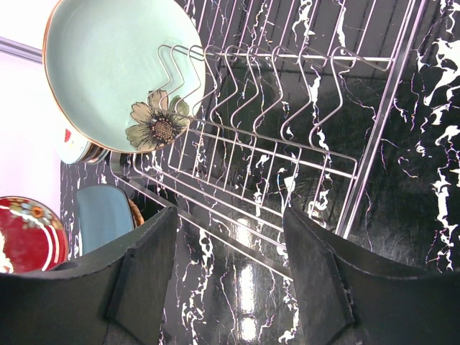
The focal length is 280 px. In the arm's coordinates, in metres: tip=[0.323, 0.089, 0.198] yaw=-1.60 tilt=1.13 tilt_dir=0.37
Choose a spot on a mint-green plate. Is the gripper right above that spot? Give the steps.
Mint-green plate: at (108, 77)
Where the gripper would land: (343, 209)
Error right in the image ≈ -0.212 m
Error up in the image ≈ 0.154 m
Image right, in the arm's axes = (cos(yaw), sin(yaw)) = (cos(-1.60), sin(-1.60)) = (-0.029, -1.000)
Image up, in the arm's axes = (-sin(yaw), cos(yaw)) = (1.000, -0.029)
Move = error right · image right + error up · image up = -0.212 · (-0.029, -1.000) + 0.154 · (1.000, -0.029) = (0.160, 0.208) m
New position = tip + move = (0.323, 0.089) + (0.160, 0.208) = (0.483, 0.297) m
Length of the move = √(0.160² + 0.208²) = 0.262 m
Lined up (within 0.02 m)? 0.262 ≥ 0.02, so no
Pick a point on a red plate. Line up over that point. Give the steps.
Red plate: at (34, 244)
Where the gripper would land: (343, 209)
Error right in the image ≈ -0.398 m
Error up in the image ≈ -0.050 m
Image right, in the arm's axes = (cos(yaw), sin(yaw)) = (cos(-1.60), sin(-1.60)) = (-0.029, -1.000)
Image up, in the arm's axes = (-sin(yaw), cos(yaw)) = (1.000, -0.029)
Move = error right · image right + error up · image up = -0.398 · (-0.029, -1.000) + (-0.050) · (1.000, -0.029) = (-0.038, 0.399) m
New position = tip + move = (0.323, 0.089) + (-0.038, 0.399) = (0.285, 0.488) m
Length of the move = √((-0.038)² + 0.399²) = 0.401 m
Lined up before moving (within 0.02 m)? 0.401 ≥ 0.02, so no
